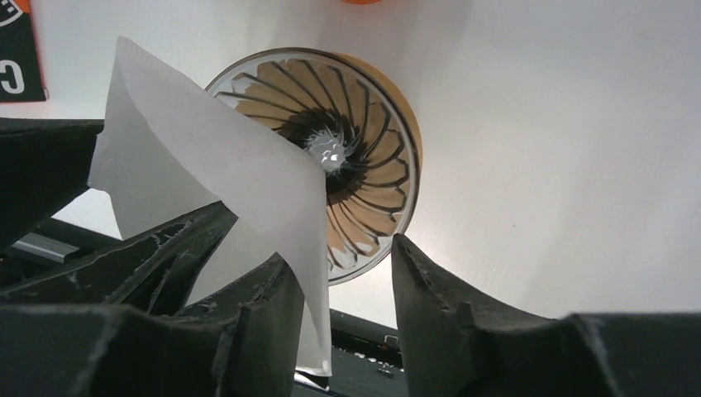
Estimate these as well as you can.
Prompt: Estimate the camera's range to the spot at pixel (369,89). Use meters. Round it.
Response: 0.15m

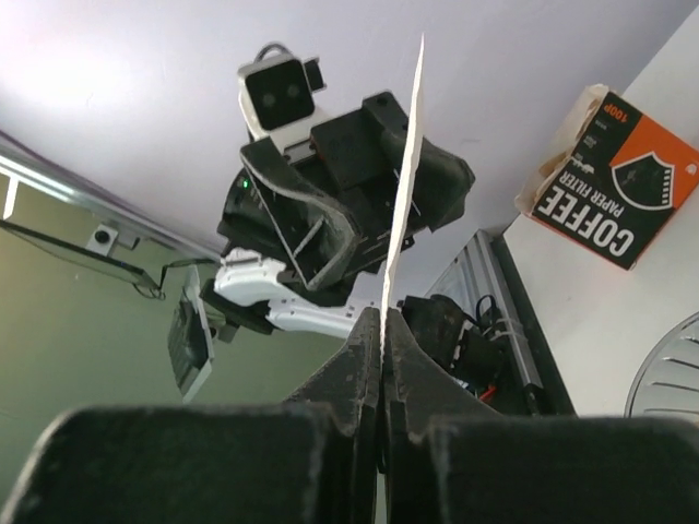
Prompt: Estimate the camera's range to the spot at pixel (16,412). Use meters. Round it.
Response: 1.27m

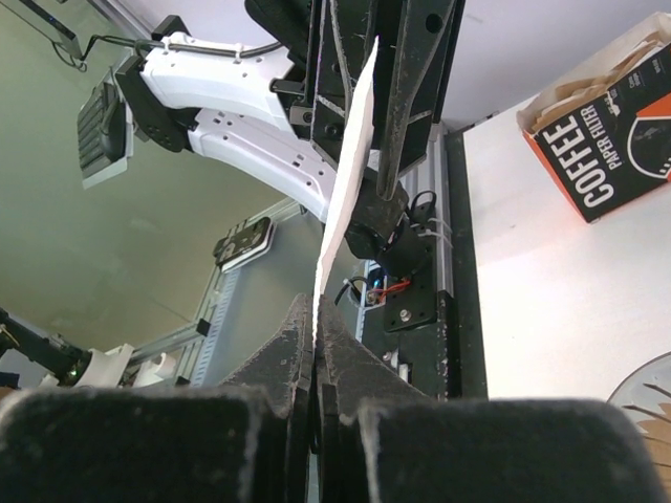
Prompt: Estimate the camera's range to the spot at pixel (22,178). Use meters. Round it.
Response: 1.11m

